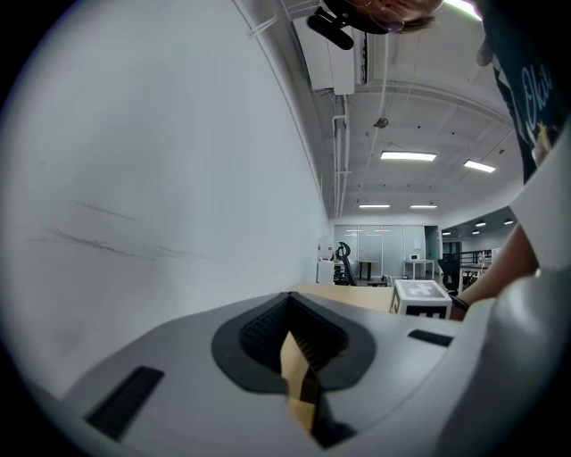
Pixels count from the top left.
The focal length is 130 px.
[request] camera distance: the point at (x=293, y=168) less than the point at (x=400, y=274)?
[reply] yes
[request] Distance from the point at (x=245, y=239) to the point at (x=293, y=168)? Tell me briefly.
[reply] My estimate is 74.4 cm.
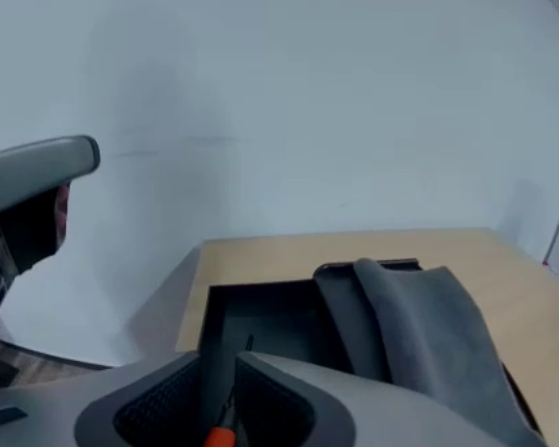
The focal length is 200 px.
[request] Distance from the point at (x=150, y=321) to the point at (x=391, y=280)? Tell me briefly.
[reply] My estimate is 74.5 cm.
